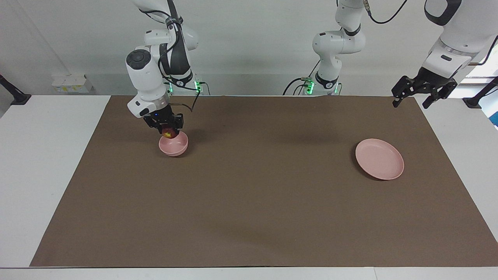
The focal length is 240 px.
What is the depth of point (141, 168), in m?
0.980
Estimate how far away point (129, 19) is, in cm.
155.0
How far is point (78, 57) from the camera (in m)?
1.762
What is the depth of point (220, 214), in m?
0.878
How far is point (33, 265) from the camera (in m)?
0.772
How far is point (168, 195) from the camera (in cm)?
91.7
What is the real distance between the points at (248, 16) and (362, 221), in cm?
135.9
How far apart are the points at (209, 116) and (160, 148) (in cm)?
27.8
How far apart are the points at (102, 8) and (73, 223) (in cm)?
132.2
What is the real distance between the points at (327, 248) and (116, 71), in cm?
192.0
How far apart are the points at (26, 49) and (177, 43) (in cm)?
168.6
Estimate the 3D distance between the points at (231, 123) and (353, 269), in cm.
74.5
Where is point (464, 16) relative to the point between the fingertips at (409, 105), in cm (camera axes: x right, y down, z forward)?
-4.0, -15.5, -22.9
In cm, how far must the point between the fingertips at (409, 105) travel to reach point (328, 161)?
38.0
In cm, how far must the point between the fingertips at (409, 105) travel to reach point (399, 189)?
38.7
